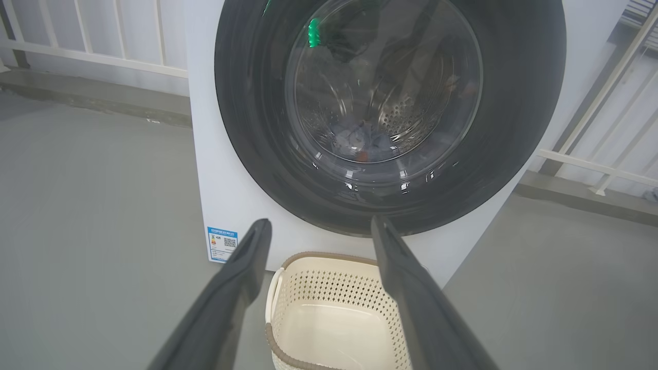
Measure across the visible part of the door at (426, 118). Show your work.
Physical span ≈ 46.2 cm
Edge pixels: (222, 118), (549, 118)
Span in the image = 549 − 222 = 327 px
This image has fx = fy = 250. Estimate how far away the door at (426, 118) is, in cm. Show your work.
Depth = focal length × physical span ÷ span in the image = 250 × 46.2 ÷ 327 = 35.3 cm
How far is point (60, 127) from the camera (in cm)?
94.7
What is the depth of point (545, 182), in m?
1.284
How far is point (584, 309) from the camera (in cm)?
68.1
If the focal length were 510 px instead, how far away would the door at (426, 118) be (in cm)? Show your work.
Depth = focal length × physical span ÷ span in the image = 510 × 46.2 ÷ 327 = 72.1 cm
